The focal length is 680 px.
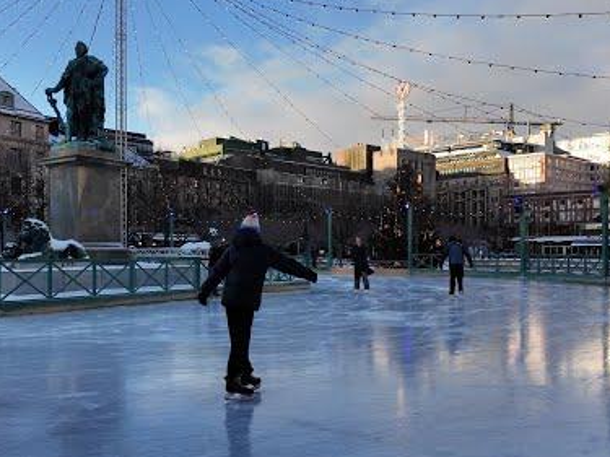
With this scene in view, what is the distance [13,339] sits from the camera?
9.73m

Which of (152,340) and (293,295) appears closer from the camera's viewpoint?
(152,340)

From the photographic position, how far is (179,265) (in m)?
17.7

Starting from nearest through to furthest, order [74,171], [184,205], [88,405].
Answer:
[88,405], [74,171], [184,205]

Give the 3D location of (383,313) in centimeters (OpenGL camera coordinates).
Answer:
(161, -177, -1448)

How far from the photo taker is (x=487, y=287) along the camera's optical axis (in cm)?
2495

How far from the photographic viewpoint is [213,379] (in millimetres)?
6875

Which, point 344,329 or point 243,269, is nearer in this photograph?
point 243,269

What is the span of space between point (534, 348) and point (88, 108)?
13099mm

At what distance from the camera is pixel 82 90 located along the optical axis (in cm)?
1781

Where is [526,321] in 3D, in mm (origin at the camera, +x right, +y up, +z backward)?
(4083, -1737, -13218)

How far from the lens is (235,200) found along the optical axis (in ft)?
232

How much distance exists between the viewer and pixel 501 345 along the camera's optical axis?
978cm

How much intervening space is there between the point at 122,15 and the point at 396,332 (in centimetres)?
1279

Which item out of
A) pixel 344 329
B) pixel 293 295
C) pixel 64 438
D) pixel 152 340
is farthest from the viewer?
pixel 293 295

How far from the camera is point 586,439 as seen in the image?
496cm

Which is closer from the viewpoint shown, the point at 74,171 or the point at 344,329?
the point at 344,329

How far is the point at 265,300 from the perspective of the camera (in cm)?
1787

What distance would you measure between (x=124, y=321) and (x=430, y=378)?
6.80 metres

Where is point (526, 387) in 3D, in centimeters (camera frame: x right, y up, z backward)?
(211, -154, -681)

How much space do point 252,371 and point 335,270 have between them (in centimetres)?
3339

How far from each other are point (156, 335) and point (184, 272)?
7.31 metres

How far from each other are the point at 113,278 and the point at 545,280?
21380 mm
